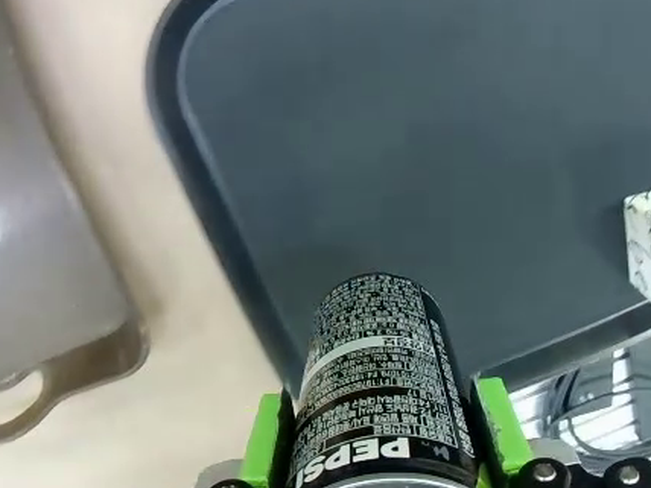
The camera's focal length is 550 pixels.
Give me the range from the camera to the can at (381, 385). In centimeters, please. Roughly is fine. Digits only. 13
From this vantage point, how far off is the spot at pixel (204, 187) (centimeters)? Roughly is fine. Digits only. 27
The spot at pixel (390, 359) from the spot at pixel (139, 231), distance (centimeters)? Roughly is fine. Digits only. 19
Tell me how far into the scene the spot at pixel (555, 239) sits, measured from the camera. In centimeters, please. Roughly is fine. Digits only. 28
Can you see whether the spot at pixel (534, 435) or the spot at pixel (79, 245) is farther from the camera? spot at pixel (534, 435)
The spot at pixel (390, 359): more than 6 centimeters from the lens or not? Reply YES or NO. YES.
